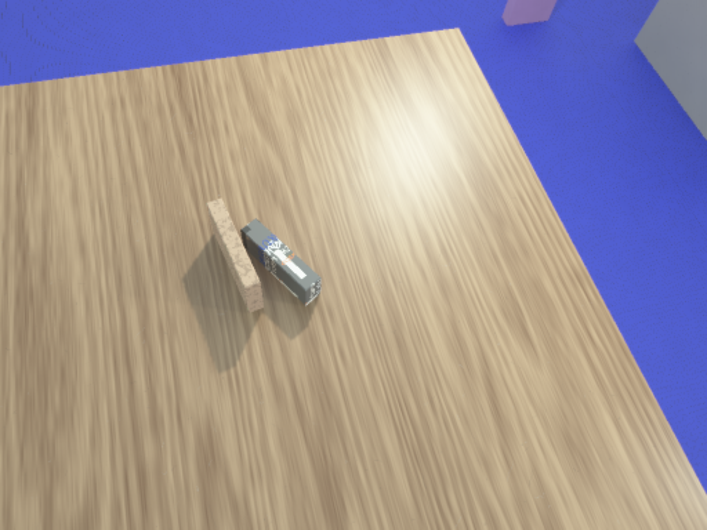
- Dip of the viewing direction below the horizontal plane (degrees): 61
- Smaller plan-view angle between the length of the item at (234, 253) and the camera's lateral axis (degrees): 64
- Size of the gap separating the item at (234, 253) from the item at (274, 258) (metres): 0.005
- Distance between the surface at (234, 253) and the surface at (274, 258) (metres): 0.034
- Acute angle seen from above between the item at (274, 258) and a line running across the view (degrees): 44
